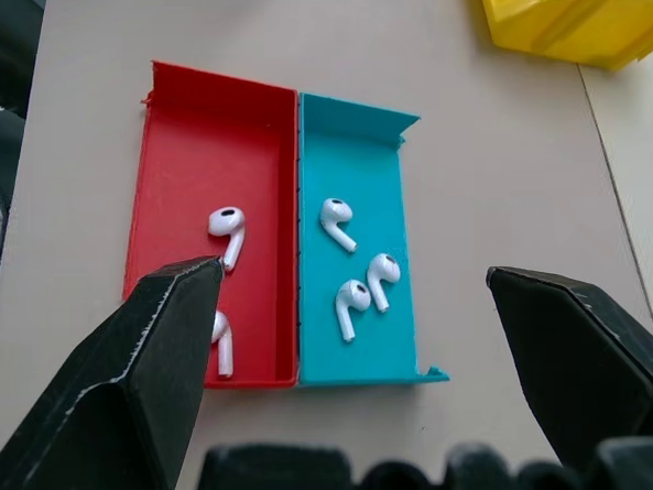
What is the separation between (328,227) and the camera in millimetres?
235

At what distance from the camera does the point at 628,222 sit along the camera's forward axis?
322 mm

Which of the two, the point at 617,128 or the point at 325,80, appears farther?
the point at 617,128

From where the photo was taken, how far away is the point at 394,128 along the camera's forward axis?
0.852 feet

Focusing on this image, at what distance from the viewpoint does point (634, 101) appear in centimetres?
37.9

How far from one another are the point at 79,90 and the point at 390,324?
0.20 metres

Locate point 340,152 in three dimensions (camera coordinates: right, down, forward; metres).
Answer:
(0.008, -0.055, 0.258)

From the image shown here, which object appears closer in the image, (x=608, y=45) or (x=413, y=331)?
(x=413, y=331)

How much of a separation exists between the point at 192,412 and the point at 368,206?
0.613 feet

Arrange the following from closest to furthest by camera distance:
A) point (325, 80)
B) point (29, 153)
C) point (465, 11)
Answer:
1. point (29, 153)
2. point (325, 80)
3. point (465, 11)

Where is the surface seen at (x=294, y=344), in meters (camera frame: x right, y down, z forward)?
(-0.013, 0.041, 0.182)

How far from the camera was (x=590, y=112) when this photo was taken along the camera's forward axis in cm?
35.4

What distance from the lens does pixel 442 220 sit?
267mm

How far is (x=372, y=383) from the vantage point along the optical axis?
0.19 m

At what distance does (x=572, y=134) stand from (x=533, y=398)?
31.3 centimetres

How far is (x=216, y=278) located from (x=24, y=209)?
146 millimetres

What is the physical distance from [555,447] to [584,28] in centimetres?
35.0

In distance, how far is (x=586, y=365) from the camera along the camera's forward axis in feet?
0.23

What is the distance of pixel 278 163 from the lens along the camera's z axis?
0.792 ft

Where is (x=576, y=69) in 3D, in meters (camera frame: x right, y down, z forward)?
(0.214, -0.150, 0.369)

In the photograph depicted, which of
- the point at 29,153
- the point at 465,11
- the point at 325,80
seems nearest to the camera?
the point at 29,153

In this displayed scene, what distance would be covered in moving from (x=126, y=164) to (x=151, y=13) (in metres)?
0.10
